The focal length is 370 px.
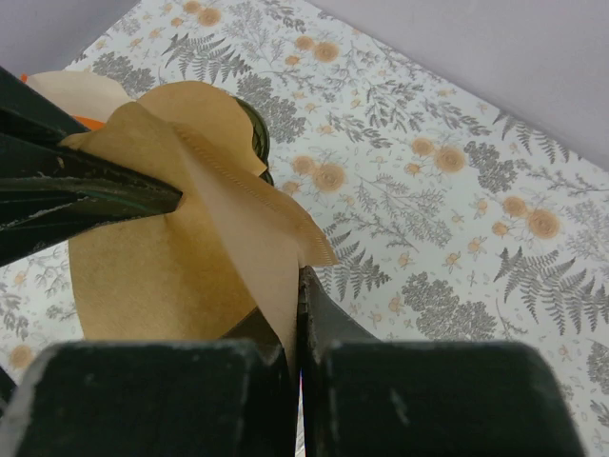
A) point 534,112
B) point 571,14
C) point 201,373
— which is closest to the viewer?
point 201,373

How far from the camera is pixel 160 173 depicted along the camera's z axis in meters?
0.130

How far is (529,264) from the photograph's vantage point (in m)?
0.472

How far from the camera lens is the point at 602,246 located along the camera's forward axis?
0.473 meters

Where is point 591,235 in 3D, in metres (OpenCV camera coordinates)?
(0.374, 0.008, 0.478)

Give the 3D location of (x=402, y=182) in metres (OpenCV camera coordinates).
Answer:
(0.139, -0.066, 0.517)

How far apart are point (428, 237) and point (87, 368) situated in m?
0.495

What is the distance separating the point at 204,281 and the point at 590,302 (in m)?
0.505

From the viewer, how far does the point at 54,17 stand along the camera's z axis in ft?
2.032

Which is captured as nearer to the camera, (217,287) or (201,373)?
(201,373)

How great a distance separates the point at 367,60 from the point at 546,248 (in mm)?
375

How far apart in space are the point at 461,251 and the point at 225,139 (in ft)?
1.137

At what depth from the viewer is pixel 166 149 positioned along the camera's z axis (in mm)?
122

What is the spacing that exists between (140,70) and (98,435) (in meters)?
0.686

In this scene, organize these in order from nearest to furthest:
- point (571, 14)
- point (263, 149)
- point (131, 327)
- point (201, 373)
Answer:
1. point (201, 373)
2. point (131, 327)
3. point (263, 149)
4. point (571, 14)

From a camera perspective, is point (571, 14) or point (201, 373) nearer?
point (201, 373)

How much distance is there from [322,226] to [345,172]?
86 millimetres

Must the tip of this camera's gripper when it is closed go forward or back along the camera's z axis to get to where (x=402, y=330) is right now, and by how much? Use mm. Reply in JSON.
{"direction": "forward", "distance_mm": 309}

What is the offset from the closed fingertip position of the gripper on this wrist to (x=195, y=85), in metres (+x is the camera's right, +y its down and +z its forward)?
(-0.081, -0.129, 0.137)

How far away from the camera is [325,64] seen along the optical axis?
23.05 inches

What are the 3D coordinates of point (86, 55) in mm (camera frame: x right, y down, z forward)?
(-366, -293, 622)

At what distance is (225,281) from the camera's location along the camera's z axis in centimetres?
14.3

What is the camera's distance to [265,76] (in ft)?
1.922

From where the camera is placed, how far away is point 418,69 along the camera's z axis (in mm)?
571

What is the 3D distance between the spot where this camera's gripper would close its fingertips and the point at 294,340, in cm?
6.8

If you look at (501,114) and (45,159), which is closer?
(45,159)

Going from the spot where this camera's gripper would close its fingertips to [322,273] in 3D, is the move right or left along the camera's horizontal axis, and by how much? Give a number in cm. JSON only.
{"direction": "right", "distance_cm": 2.7}
